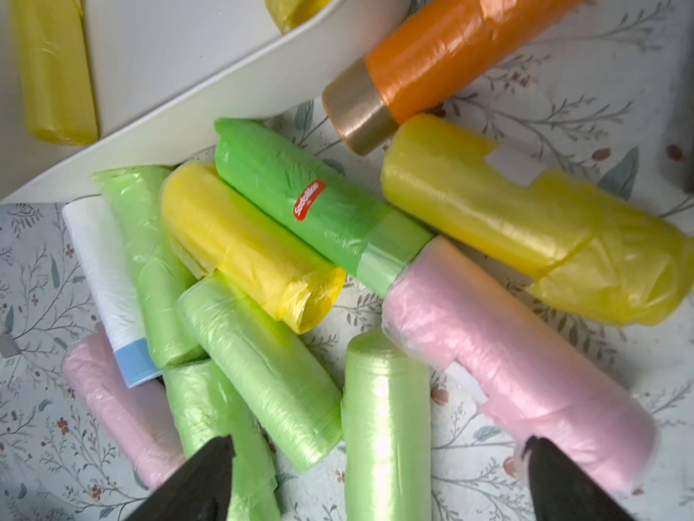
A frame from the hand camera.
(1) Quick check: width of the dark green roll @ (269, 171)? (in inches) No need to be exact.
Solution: 2 in
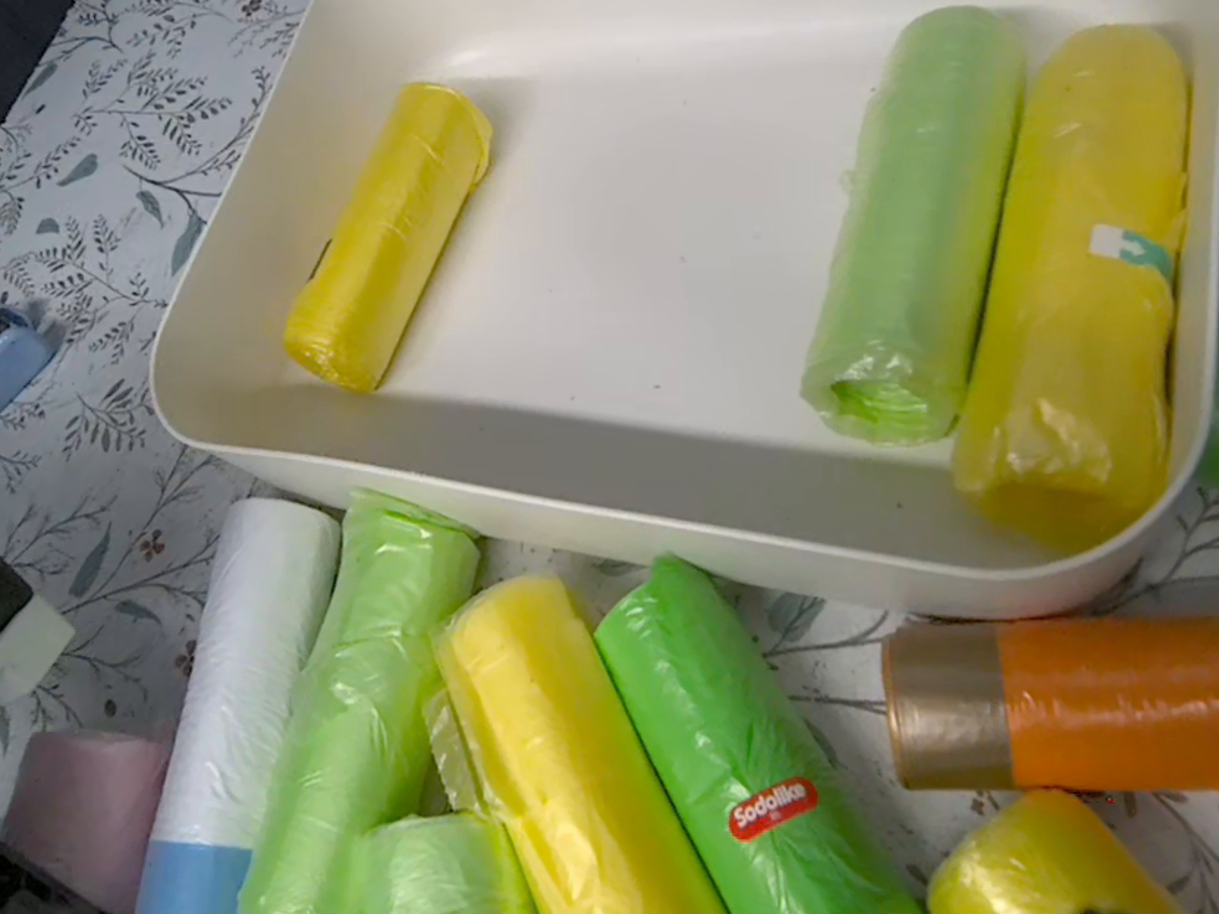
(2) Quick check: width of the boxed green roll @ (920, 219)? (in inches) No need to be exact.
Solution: 2 in
